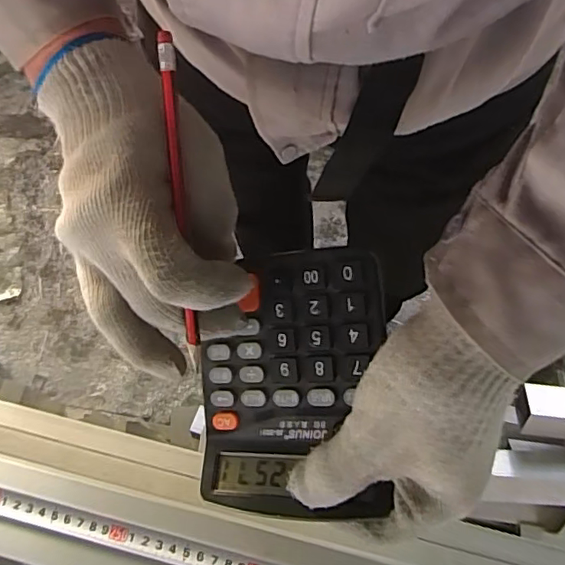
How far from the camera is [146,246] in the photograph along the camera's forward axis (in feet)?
0.814

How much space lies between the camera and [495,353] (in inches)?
8.98

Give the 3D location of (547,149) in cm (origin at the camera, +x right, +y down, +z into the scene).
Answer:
(11.3, -5.7, 22.9)

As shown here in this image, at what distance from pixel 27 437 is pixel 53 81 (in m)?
0.334

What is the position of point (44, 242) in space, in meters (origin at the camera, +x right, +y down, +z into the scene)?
(-0.552, -0.093, 1.247)

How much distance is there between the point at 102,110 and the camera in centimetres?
26.9

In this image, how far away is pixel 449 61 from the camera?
12.96 inches

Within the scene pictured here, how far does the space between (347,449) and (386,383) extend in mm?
40

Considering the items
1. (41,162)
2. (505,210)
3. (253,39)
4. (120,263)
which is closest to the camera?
(253,39)

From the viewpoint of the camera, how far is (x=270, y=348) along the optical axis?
0.313 meters

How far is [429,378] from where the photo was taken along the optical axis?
0.233 meters

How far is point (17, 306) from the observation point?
46.80 inches

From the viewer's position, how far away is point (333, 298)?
29.5 centimetres

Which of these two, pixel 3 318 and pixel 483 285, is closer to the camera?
pixel 483 285

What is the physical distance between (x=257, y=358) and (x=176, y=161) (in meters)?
0.123

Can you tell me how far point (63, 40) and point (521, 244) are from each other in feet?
0.791

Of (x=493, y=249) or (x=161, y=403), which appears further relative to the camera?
(x=161, y=403)

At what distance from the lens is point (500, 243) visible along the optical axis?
0.779 ft

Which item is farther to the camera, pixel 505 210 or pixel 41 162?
pixel 41 162

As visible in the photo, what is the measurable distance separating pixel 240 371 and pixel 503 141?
1.074 ft

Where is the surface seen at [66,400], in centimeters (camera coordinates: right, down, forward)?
(-43.7, 24.0, 108.9)

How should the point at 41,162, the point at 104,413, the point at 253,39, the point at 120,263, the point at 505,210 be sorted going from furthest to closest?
the point at 41,162
the point at 104,413
the point at 120,263
the point at 505,210
the point at 253,39

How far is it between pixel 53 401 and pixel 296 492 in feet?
3.085
